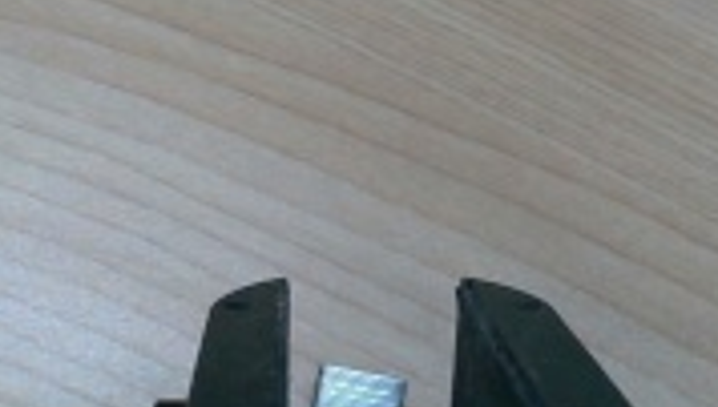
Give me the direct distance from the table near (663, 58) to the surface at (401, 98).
About 4.9 centimeters
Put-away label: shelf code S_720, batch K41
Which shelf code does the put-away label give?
S_720
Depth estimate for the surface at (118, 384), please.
About 12.9 centimeters
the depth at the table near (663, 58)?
About 16.6 centimeters
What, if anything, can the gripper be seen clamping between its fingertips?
Nothing
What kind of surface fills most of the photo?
A light wood-grain surface
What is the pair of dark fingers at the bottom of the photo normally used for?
Gripping objects
